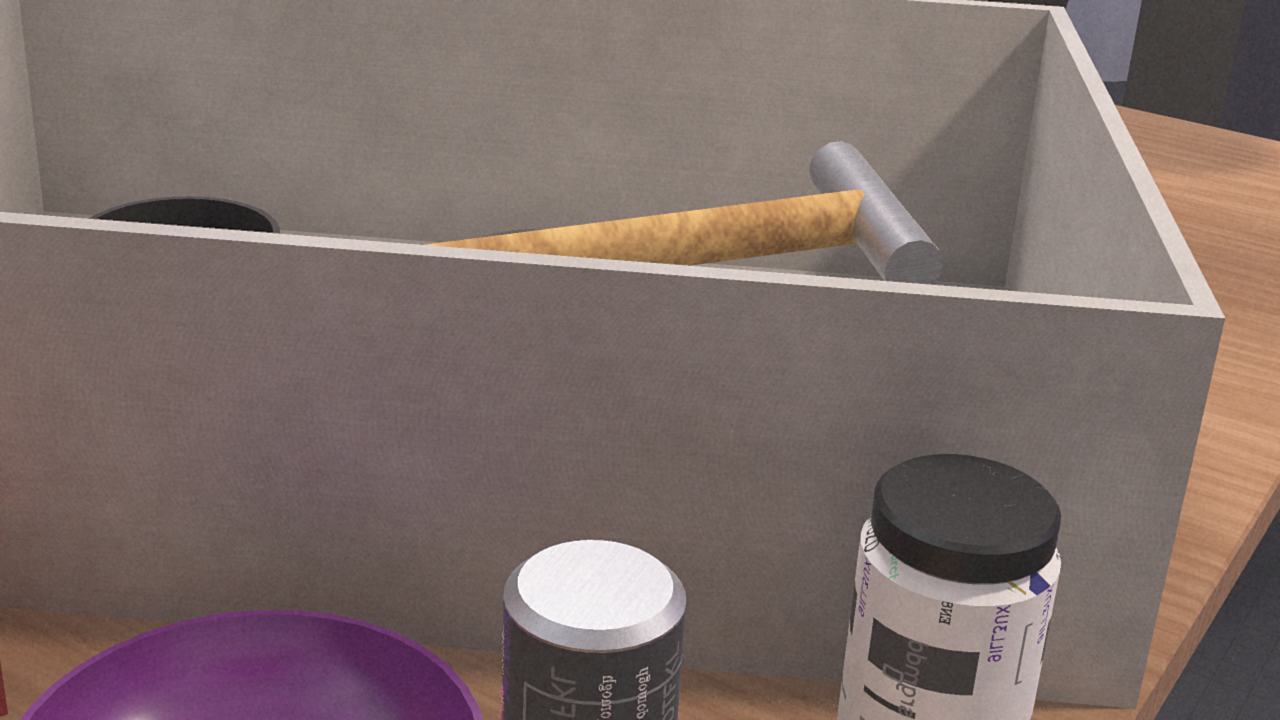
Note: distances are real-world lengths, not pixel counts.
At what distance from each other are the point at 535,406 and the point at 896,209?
22.0cm

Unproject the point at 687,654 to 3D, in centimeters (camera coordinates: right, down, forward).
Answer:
(1.9, 11.6, 67.8)

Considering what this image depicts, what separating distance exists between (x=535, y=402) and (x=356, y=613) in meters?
0.123

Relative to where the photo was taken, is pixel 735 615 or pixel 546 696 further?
pixel 735 615

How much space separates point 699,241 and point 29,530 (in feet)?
1.005

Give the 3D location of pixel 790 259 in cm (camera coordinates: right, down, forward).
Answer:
(9.0, -6.0, 102.2)

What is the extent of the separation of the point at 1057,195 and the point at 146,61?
0.522m

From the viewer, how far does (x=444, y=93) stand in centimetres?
99.3

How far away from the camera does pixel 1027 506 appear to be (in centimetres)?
57.1

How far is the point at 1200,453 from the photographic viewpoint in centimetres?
85.7

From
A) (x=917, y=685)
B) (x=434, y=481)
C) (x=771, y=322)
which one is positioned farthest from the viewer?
(x=434, y=481)

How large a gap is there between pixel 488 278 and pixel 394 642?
137mm

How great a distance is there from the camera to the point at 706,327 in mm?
613

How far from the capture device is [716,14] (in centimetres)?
95.9

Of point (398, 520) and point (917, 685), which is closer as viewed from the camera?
point (917, 685)

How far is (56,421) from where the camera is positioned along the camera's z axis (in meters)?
0.652

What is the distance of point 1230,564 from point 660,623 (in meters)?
0.391

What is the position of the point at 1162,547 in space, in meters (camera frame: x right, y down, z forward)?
(0.194, 0.070, 0.639)

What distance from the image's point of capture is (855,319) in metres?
0.607

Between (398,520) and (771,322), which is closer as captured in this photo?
(771,322)

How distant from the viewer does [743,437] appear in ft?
2.072

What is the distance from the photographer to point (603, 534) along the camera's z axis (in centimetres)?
65.6

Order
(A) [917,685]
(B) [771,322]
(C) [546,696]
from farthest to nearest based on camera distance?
(B) [771,322] > (A) [917,685] > (C) [546,696]
